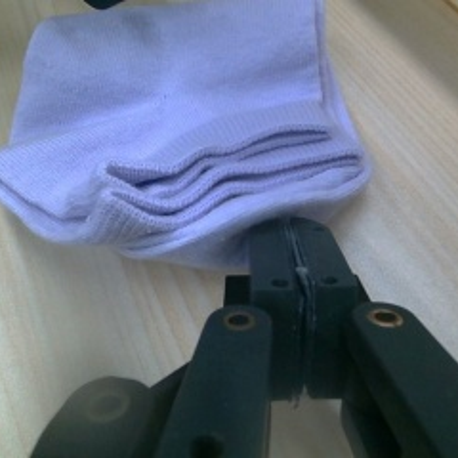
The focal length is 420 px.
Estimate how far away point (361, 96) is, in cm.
13.8
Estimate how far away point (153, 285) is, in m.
0.117
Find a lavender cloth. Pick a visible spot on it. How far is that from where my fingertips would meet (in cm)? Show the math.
Where the fingertips would meet: pixel (282, 252), depth ≈ 11.2 cm
Lavender cloth: pixel (184, 140), depth ≈ 10.1 cm
Forward = object depth − fingertip depth = 10.1 − 11.2 = -1.1 cm
Right of the fingertips ≈ -2.5 cm
Down from the fingertips ≈ -2.8 cm
Distance = √(forward² + right² + down²) = √((-1.1)² + (-2.5)² + (-2.8)²) = 3.9 cm
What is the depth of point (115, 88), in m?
0.112
